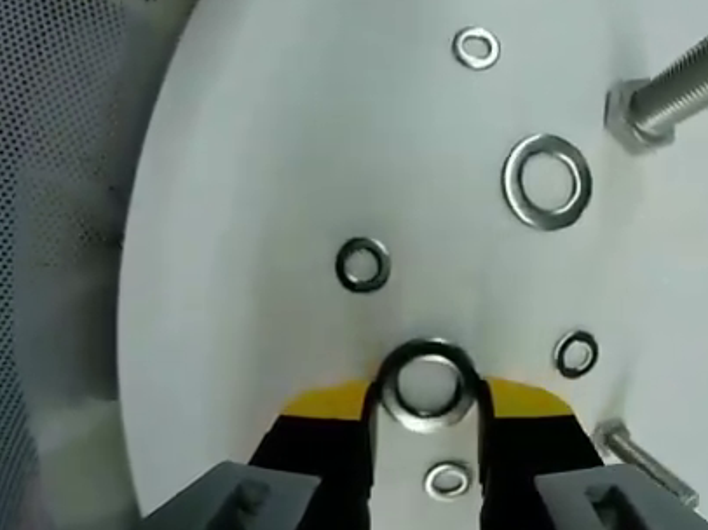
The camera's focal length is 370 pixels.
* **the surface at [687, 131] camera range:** 4.2 inches.
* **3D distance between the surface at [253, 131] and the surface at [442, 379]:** 4.6 inches.
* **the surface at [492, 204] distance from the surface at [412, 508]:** 5.0 inches.
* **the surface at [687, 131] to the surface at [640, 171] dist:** 1.6 inches.
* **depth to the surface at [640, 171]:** 4.4 inches.
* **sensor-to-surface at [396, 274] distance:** 5.0 inches.
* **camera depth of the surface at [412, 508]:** 5.2 inches.
